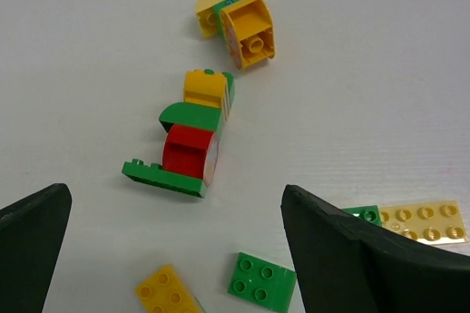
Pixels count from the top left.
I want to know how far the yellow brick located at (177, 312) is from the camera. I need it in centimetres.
25.4 centimetres

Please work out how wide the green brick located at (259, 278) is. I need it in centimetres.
3.2 centimetres

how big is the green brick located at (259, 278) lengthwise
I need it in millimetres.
47 millimetres

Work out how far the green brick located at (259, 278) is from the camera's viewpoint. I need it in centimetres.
26.1 centimetres

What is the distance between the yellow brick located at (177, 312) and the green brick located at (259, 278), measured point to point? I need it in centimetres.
6.5 centimetres

